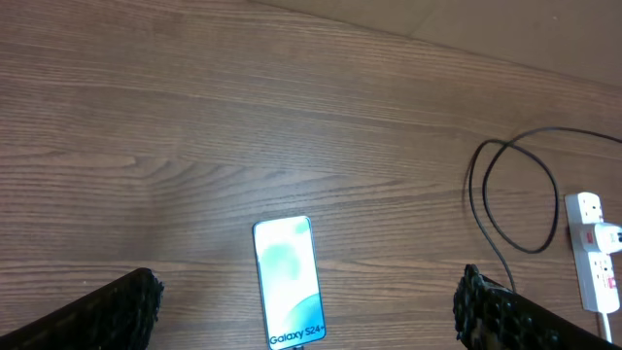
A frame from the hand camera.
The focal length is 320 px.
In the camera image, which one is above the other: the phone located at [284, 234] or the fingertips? the phone located at [284, 234]
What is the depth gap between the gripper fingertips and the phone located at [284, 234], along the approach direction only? around 26.6 cm
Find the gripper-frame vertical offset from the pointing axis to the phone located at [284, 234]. 17.9 cm down
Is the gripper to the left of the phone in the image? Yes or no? no
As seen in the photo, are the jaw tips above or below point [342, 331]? above
